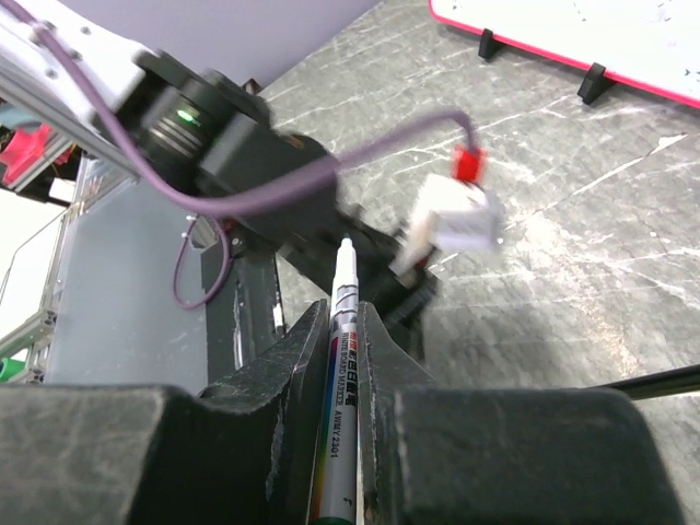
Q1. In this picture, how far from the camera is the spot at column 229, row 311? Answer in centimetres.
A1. about 56 cm

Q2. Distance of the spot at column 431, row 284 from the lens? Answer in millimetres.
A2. about 277 mm

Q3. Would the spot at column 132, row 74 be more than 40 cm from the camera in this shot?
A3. no

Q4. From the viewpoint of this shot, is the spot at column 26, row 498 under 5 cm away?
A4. yes

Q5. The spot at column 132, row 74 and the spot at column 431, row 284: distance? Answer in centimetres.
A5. about 22 cm

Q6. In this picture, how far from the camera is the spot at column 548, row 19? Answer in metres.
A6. about 0.44 m

